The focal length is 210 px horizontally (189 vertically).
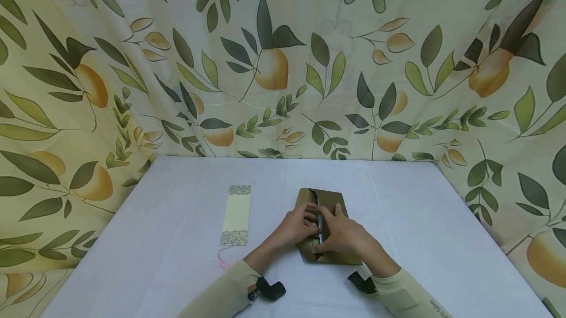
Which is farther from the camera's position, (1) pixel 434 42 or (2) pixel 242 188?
(2) pixel 242 188

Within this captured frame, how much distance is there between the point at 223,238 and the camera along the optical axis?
53.9cm

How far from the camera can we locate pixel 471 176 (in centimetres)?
58.3

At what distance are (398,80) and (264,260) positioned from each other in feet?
1.897

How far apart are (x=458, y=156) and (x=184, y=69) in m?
0.800

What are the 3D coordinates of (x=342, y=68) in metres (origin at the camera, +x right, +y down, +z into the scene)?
(0.168, -0.247, 0.522)

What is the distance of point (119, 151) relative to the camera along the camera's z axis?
595 millimetres

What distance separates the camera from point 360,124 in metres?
0.639

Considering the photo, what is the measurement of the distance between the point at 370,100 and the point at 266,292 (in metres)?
0.567

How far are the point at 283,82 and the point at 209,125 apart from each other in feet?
0.912

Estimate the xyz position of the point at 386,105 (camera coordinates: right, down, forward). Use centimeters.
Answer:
(32.1, -17.0, 60.2)

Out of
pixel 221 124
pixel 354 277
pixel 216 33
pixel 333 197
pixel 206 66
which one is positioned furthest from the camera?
pixel 221 124

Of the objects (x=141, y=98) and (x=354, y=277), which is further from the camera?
(x=141, y=98)

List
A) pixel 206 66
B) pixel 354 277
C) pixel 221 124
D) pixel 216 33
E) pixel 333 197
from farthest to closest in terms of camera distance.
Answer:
pixel 221 124 → pixel 333 197 → pixel 206 66 → pixel 216 33 → pixel 354 277

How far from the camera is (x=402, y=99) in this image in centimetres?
58.0

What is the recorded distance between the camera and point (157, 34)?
509mm

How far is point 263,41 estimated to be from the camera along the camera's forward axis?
1.598 feet

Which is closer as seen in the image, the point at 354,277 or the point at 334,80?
the point at 354,277

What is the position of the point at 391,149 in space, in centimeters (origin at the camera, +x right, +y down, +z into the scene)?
(39.1, -3.8, 70.2)

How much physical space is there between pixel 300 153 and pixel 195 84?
1.347ft

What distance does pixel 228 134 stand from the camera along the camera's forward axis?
701mm

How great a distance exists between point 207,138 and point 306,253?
491mm

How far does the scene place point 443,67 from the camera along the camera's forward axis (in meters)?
0.486
